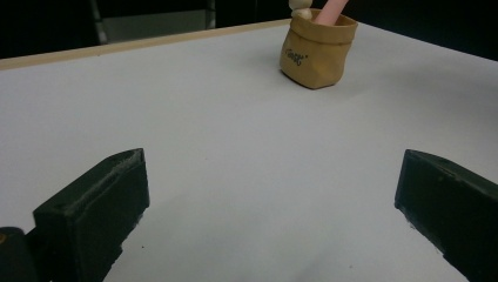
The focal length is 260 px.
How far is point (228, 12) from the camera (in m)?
1.945
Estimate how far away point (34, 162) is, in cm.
18.7
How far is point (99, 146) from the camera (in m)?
0.208
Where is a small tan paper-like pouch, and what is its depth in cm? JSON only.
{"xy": [317, 44], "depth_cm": 28.6}
